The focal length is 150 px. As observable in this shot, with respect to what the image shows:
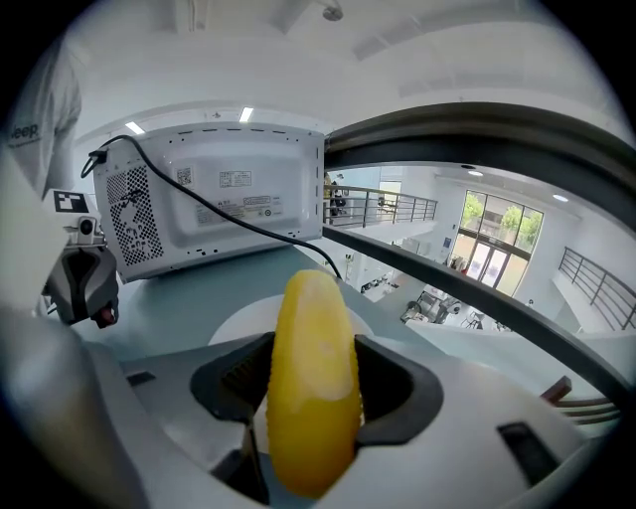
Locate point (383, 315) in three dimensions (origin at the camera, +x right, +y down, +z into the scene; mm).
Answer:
(89, 79, 189)

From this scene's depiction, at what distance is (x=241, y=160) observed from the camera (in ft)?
0.633

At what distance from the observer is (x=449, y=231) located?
4.722 metres

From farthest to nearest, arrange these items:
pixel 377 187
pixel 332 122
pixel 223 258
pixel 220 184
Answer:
1. pixel 377 187
2. pixel 332 122
3. pixel 223 258
4. pixel 220 184

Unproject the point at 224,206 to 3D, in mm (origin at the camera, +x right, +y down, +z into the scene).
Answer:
(-138, -75, 194)

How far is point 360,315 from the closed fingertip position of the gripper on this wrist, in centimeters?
9.8

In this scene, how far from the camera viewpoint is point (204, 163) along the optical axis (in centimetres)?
16.5

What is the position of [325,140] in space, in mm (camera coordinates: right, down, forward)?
(16, -244, 267)

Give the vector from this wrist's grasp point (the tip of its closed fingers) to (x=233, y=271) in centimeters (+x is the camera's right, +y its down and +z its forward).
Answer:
(-13.5, -2.9, 12.6)

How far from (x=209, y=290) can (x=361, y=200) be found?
3589mm

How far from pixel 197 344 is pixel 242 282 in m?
0.108

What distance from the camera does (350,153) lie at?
9.47 inches

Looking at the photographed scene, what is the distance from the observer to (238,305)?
0.576 ft

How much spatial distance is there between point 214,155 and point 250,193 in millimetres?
82

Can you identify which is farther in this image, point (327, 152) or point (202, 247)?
point (327, 152)

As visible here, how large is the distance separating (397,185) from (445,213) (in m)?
2.675

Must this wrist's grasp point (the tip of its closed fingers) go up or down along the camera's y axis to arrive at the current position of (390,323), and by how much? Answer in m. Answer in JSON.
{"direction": "down", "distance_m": 0.032}

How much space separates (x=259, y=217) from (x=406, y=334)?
271 millimetres

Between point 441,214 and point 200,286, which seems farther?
point 441,214

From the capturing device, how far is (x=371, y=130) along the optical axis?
184 mm

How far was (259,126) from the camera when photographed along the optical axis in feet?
0.634

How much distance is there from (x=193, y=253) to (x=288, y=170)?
0.702ft

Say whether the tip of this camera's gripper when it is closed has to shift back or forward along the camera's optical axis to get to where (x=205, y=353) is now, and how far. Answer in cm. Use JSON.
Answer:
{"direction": "back", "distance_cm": 5.6}

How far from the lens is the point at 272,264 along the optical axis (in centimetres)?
26.5

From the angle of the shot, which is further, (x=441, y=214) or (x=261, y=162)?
(x=441, y=214)

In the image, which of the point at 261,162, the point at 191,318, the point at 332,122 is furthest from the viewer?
the point at 332,122

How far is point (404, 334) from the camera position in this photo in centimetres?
15.9
